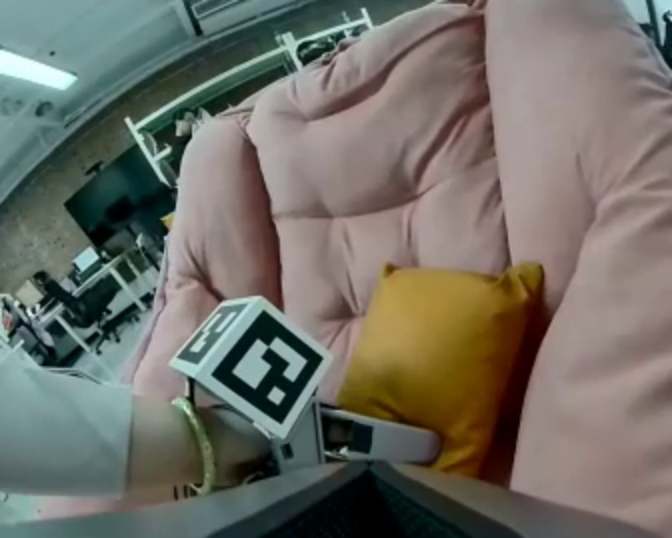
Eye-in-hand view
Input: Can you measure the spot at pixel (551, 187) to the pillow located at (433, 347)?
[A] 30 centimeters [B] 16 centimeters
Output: [B] 16 centimeters
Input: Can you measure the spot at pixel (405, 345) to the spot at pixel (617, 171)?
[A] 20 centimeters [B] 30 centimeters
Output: [A] 20 centimeters
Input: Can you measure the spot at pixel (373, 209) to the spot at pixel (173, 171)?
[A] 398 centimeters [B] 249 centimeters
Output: [A] 398 centimeters
